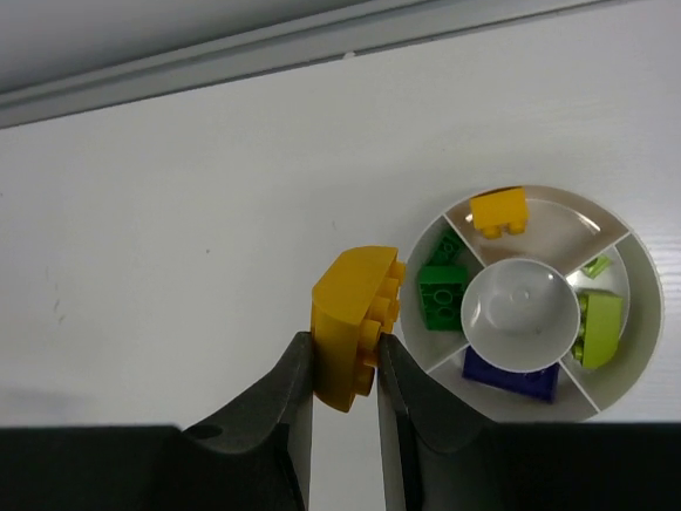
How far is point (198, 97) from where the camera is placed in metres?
0.462

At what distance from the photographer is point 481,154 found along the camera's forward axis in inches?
14.32

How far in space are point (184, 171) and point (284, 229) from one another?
0.417ft

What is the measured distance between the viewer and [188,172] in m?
0.470

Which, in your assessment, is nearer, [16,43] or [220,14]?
[220,14]

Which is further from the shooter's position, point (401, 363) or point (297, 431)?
point (401, 363)

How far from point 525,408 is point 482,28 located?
29.0cm

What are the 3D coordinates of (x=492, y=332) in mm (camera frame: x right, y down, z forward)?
(90, 45, 268)

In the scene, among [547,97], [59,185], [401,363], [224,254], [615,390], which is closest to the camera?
[401,363]

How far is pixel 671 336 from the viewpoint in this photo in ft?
1.039

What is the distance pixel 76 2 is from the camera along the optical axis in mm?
413

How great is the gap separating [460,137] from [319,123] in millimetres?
125

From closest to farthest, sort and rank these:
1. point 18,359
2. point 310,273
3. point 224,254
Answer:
point 310,273, point 224,254, point 18,359

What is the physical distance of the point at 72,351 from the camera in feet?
1.765

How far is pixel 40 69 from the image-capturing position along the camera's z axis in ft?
1.765

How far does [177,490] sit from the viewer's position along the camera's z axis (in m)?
0.035

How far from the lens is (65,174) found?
53.2 cm

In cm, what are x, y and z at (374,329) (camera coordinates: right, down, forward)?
(1.0, 2.2, 13.4)

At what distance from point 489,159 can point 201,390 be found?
35.4cm

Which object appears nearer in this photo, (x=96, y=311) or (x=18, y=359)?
(x=96, y=311)

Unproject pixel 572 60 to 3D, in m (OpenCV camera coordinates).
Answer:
(0.172, -0.144, 0.338)

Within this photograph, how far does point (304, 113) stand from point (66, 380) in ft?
1.373

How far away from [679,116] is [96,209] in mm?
546
